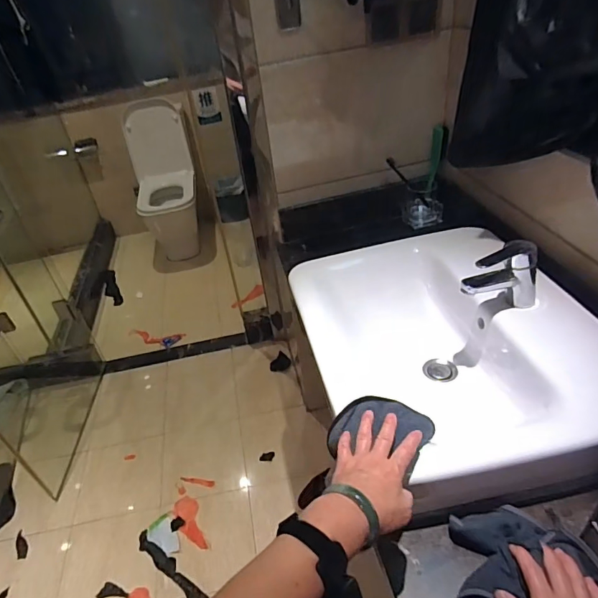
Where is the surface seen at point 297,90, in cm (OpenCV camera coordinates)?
(-0.8, -49.0, 107.5)

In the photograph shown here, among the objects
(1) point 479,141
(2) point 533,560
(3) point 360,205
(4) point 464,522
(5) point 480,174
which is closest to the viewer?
(2) point 533,560

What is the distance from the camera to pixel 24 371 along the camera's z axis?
6.375 feet

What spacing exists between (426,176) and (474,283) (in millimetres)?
534

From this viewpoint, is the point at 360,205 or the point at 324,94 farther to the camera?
the point at 360,205

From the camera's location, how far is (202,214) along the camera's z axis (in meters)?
2.808

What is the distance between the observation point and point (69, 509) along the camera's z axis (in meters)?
1.434

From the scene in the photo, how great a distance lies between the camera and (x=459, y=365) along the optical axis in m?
0.865

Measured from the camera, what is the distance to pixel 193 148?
272.3 centimetres

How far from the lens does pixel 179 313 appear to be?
7.524 ft

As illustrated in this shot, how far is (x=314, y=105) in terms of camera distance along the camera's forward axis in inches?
43.50

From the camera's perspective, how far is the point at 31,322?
1.960 metres

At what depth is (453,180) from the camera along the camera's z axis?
47.19 inches

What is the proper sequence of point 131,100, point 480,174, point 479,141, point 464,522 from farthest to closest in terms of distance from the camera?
point 131,100 > point 480,174 > point 479,141 > point 464,522

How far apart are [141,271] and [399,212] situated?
6.465 ft

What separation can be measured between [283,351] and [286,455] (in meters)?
0.526

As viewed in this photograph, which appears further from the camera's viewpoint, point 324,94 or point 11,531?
point 11,531

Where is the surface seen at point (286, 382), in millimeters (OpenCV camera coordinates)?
(-60, 353, 1842)

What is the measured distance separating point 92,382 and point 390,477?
178.4 cm

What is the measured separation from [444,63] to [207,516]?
56.97 inches

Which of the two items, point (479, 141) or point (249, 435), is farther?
point (249, 435)

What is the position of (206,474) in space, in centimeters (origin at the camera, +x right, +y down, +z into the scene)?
(-32.8, 61.7, 150.8)

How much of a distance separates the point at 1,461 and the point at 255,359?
1.069 metres
